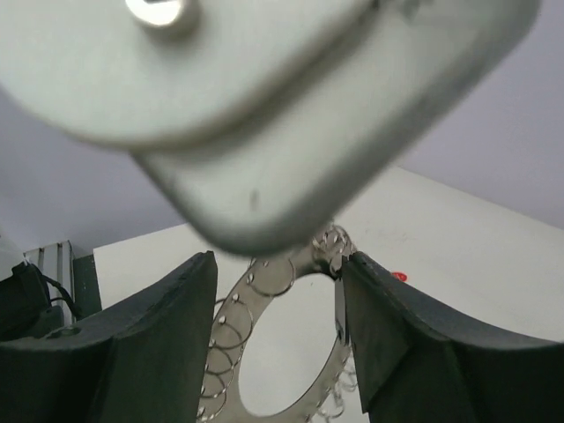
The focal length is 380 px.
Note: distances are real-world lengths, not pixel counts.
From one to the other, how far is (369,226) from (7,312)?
0.529 m

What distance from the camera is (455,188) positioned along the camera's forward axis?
2.595 ft

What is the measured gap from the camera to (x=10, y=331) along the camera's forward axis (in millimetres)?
383

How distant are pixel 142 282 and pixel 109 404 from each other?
0.544 m

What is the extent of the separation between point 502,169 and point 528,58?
0.617 feet

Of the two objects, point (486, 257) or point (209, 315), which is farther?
point (486, 257)

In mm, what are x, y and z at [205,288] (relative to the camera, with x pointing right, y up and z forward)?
(-26, -26, 128)

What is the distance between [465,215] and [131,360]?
719 millimetres

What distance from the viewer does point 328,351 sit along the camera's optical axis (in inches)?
16.73

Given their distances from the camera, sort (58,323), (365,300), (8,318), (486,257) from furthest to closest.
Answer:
(486,257) → (58,323) → (8,318) → (365,300)

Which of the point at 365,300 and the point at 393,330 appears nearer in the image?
the point at 393,330

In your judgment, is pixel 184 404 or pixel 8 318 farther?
pixel 8 318

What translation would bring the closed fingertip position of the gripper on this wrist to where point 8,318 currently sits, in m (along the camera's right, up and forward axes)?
(-0.275, -0.089, 0.231)

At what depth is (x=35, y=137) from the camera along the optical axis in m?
0.621

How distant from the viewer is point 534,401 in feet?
0.141

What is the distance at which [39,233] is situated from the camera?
679mm

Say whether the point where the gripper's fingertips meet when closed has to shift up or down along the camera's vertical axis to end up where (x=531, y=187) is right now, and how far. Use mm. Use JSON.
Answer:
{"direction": "up", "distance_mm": 61}

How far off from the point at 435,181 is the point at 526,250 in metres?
0.289

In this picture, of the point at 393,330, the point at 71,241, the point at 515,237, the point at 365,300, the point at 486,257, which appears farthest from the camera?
the point at 71,241

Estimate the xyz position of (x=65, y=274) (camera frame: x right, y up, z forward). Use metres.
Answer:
(-0.348, -0.101, 0.608)

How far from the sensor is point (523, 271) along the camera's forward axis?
531 millimetres

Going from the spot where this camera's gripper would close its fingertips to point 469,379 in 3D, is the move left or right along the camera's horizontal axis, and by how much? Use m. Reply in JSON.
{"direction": "right", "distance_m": 0.026}

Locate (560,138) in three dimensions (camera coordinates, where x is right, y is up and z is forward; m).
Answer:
(0.437, 0.114, 0.592)

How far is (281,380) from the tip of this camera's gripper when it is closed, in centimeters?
29.0

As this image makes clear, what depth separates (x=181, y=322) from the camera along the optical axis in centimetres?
9.8

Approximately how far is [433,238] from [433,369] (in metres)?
0.605

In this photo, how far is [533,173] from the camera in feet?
2.101
